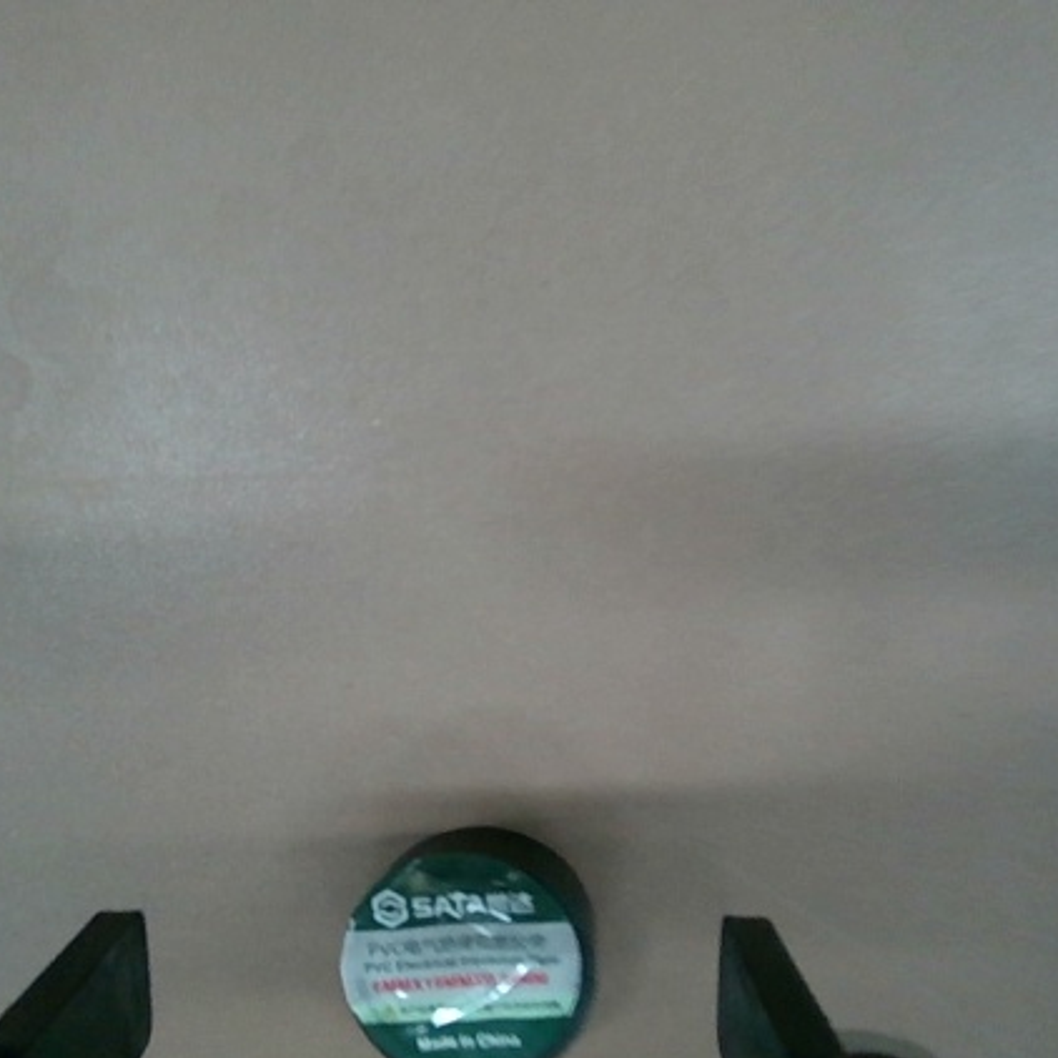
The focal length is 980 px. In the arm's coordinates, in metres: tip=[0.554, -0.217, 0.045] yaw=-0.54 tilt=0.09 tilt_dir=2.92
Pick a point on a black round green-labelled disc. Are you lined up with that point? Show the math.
Black round green-labelled disc: at (470, 956)
Where the gripper would land: (457, 901)
Offset right in the image ≈ 0.002 m
Offset up in the image ≈ -0.011 m
Image right, in the arm's axes = (cos(yaw), sin(yaw)) = (cos(-0.54), sin(-0.54)) = (0.858, -0.514)
Image up, in the arm's axes = (-sin(yaw), cos(yaw)) = (0.514, 0.858)
Move = offset right × image right + offset up × image up = 0.002 × (0.858, -0.514) + (-0.011) × (0.514, 0.858) = (-0.004, -0.010) m
New position = tip + move = (0.554, -0.217) + (-0.004, -0.010) = (0.550, -0.227) m
Distance to move = √((-0.004)² + (-0.010)²) = 0.011 m
Lined up (within 0.02 m)? 0.011 < 0.02, so yes
